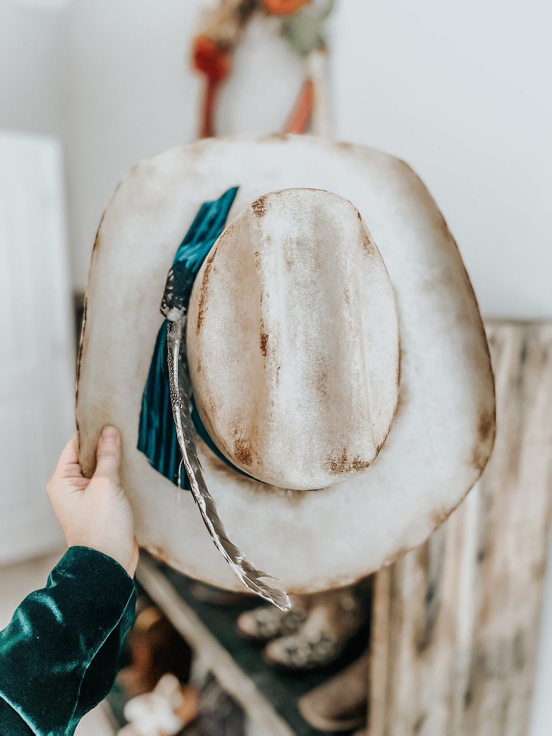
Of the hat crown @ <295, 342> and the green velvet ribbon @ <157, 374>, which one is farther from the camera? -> The green velvet ribbon sits farther back.
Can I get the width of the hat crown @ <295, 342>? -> 15.7 cm wide.
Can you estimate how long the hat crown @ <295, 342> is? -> About 22.3 cm, I think.
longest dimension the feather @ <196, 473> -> I make the feather @ <196, 473> about 24.7 cm.
